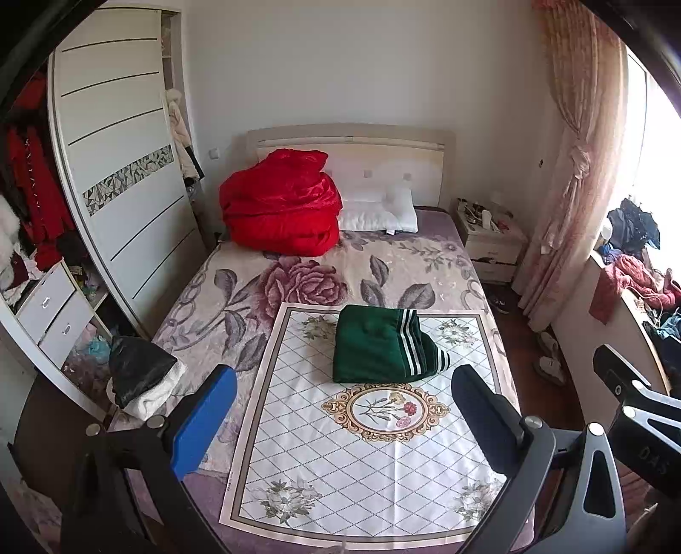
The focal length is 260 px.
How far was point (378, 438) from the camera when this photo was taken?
636mm

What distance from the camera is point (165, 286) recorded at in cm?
152.1

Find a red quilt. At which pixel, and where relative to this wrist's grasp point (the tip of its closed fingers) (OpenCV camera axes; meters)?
[281,205], offset (-0.285, -0.422, 1.043)

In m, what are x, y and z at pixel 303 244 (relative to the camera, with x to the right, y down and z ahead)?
(-0.183, -0.204, 1.236)

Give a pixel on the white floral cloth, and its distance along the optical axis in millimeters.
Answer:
(341, 460), 588 millimeters

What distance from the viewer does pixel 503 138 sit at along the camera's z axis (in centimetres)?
135.1

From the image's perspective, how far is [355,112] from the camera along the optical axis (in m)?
1.41

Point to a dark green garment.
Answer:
(385, 345)

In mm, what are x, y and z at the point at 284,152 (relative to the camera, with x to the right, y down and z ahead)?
(-343, -798, 1381)

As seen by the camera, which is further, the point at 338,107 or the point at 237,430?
the point at 338,107

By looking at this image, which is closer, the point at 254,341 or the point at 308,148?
the point at 254,341

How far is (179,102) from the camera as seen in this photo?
127.8cm

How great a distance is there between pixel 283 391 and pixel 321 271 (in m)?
0.61

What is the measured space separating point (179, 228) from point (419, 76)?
196.9 centimetres

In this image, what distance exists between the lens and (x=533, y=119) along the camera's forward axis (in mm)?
1194

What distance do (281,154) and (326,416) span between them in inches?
54.06

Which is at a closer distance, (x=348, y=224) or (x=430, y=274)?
(x=430, y=274)

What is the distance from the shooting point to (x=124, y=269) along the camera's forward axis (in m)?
1.14

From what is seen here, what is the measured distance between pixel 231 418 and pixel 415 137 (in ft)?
5.75

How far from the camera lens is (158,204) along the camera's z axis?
54.13 inches
